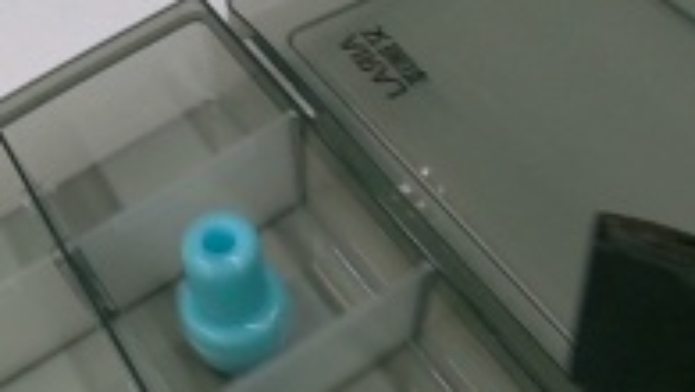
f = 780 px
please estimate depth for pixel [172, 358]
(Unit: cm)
19.5 centimetres
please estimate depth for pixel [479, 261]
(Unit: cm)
20.6 centimetres
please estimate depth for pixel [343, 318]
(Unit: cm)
16.3 centimetres
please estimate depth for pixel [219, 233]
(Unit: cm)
17.8 centimetres
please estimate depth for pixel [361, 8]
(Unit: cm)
23.7 centimetres
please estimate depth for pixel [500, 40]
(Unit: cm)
24.2 centimetres
